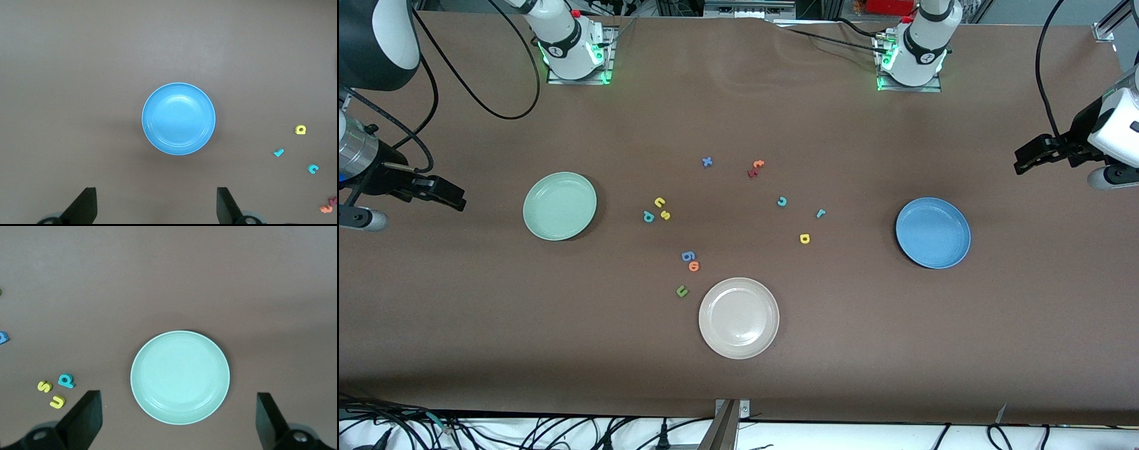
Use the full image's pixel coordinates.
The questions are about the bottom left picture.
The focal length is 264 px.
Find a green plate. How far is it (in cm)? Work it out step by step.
Position in the image: (180, 376)
Opposite edges: (130, 378), (229, 378)
Size in pixels = 229 - 130 = 99 px
Actual size: about 19.8 cm
Distance from the camera = focal length * actual size / size in pixels = 264 * 19.8 / 99 = 52.8 cm
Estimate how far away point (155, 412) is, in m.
0.539
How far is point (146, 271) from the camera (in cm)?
52.0
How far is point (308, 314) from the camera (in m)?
0.541
